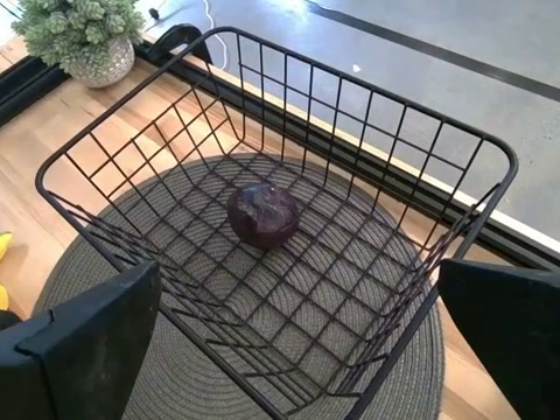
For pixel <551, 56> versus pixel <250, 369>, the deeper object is pixel <551, 56>.
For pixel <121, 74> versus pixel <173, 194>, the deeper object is pixel <121, 74>.
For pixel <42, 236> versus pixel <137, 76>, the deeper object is pixel <137, 76>.
